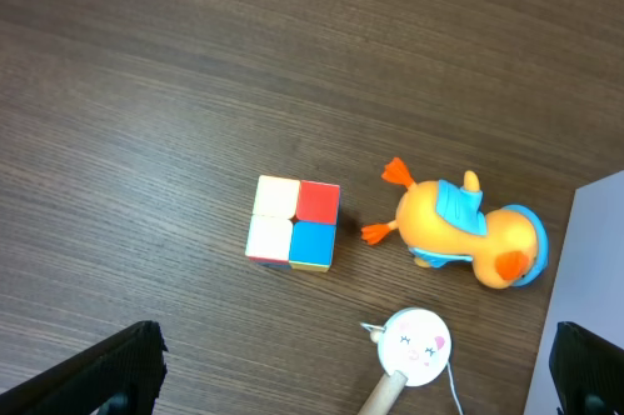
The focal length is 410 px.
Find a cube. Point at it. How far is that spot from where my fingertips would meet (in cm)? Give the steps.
Where the fingertips would meet: at (355, 342), depth ~ 9.5 cm
Cube: at (313, 234), depth ~ 23.8 cm
Ahead = object depth - fingertip depth = 23.8 - 9.5 = 14.3 cm
Right of the fingertips ~ -2.6 cm
Down from the fingertips ~ -1.3 cm
Distance = sqrt(ahead**2 + right**2 + down**2) = sqrt(14.3**2 + (-2.6)**2 + (-1.3)**2) = 14.6 cm
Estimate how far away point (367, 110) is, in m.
0.318
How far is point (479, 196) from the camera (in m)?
0.256
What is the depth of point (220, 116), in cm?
30.3
